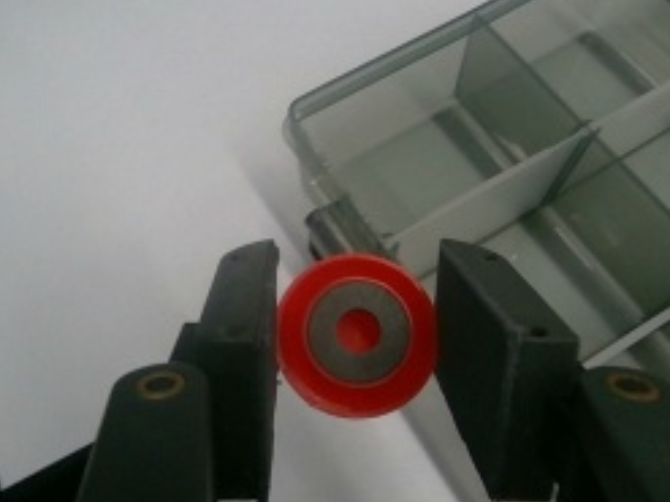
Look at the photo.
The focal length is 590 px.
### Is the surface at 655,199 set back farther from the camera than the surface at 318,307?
Yes.

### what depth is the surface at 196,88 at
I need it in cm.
The surface at 196,88 sits about 21.3 centimetres away.

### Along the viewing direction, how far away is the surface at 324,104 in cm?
About 16.6 centimetres.

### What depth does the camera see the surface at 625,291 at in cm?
Roughly 17.7 centimetres from the viewpoint.

